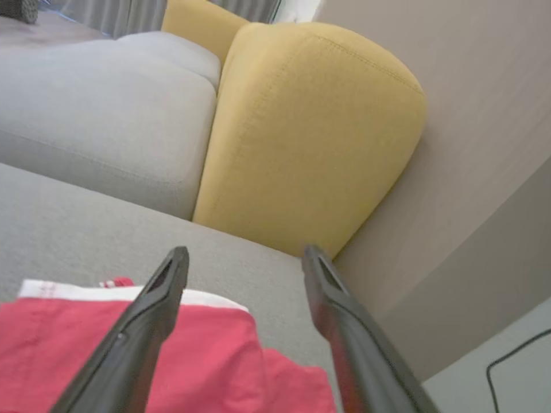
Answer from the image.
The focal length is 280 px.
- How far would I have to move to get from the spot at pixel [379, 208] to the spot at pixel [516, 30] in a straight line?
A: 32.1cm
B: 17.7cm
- A
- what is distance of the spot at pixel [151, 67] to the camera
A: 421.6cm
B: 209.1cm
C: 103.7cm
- C
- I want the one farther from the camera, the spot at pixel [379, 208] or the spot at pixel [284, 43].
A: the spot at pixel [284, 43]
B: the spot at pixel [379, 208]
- B
